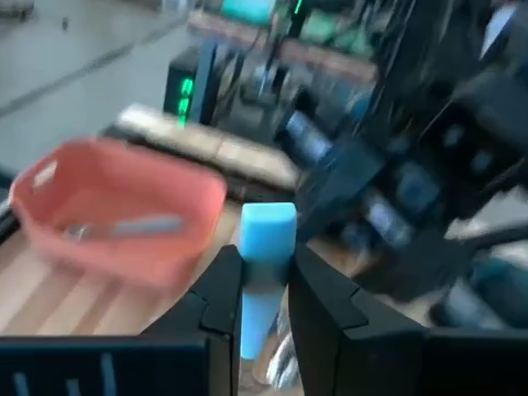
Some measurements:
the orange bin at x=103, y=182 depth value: 46.2 cm.
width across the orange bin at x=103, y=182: 20.4 cm.
